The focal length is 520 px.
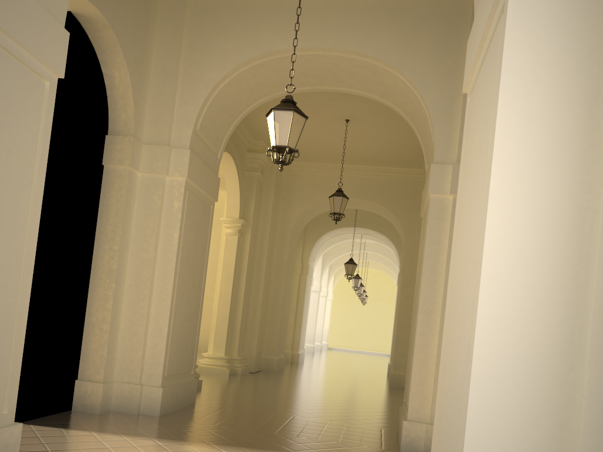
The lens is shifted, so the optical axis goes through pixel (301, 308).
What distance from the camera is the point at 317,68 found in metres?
8.15

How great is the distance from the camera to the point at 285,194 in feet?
53.3

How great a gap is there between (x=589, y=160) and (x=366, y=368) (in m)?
19.8

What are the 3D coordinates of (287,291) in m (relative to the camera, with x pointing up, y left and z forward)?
(0.54, 0.45, 16.81)

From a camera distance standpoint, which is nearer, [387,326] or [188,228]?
[188,228]

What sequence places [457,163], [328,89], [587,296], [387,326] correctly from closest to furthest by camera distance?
1. [587,296]
2. [457,163]
3. [328,89]
4. [387,326]

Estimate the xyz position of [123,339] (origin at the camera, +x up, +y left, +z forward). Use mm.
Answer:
(-462, 2638, 7662)

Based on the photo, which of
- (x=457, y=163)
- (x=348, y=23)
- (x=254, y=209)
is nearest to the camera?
(x=457, y=163)

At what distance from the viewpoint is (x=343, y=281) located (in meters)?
42.6

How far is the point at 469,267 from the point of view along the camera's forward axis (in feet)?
10.1

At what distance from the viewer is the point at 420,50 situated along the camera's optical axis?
7296 mm

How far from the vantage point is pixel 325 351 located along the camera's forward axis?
3335 cm

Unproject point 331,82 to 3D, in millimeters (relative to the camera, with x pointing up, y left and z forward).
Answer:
(3750, -504, 8569)

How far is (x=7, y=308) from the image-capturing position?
14.3 feet

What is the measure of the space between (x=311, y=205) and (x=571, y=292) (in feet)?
45.6

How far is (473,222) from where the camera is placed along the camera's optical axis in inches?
123

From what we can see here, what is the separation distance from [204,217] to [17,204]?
4.44 m

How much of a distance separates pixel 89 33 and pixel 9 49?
3.18 metres

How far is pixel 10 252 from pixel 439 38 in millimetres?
6243

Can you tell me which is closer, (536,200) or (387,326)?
(536,200)

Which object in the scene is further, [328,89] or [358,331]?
[358,331]

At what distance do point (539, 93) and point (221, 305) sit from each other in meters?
12.1

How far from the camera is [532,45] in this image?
271 centimetres
